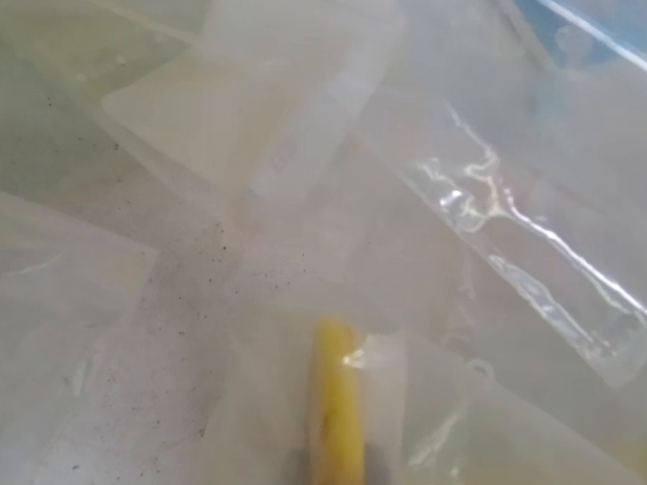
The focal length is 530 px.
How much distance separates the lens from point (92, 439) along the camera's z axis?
17.0 centimetres

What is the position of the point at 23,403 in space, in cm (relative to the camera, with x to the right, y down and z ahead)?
(-8.6, 4.2, 16.0)

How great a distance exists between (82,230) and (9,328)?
32mm

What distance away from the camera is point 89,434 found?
16.9cm

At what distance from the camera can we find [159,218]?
177mm

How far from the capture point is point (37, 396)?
16.1 cm

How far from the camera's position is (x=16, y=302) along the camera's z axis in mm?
158

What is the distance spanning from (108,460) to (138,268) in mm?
55

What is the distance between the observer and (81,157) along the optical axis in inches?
6.48

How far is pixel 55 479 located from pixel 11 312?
0.157ft

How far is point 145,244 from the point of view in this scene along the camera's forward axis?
175 millimetres

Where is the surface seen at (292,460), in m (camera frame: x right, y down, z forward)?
(-0.005, 0.034, 0.094)

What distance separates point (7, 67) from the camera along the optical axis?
15.4cm

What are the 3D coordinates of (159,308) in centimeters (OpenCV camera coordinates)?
(-5.4, 1.9, 17.8)

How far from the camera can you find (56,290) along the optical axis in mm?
163

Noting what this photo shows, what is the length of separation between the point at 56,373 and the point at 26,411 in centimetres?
1.2
